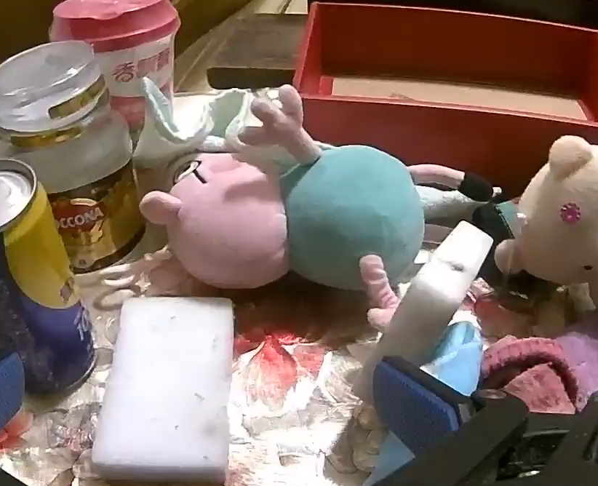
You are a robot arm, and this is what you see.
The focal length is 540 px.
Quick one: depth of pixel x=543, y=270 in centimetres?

Approx. 27.4 centimetres.

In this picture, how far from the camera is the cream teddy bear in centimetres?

Approx. 24.2 centimetres.

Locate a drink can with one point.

x=14, y=276

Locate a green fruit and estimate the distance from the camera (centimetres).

Not in the image.

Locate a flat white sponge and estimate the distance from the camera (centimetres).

x=166, y=384, 23.8 centimetres

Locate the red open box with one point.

x=479, y=92

